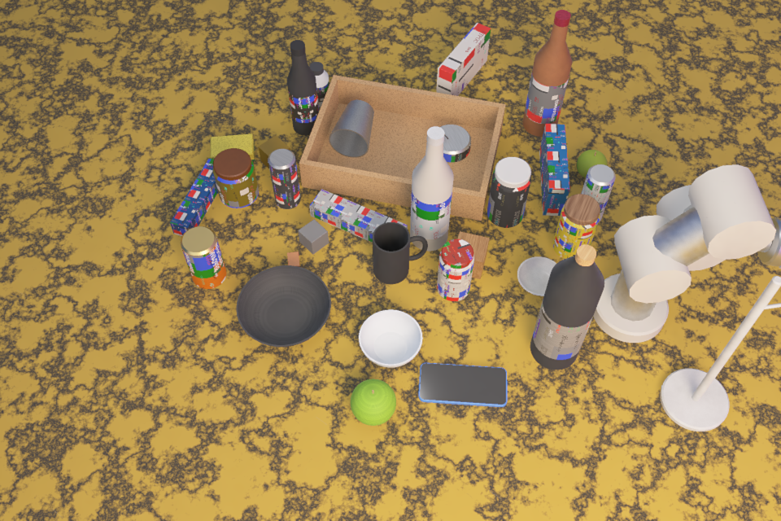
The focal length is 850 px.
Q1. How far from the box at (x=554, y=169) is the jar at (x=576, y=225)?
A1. ~0.16 meters

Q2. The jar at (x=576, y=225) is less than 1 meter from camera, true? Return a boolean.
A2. false

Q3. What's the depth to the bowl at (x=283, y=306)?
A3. ~1.61 meters

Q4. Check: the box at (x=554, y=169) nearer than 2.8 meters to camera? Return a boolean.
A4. true

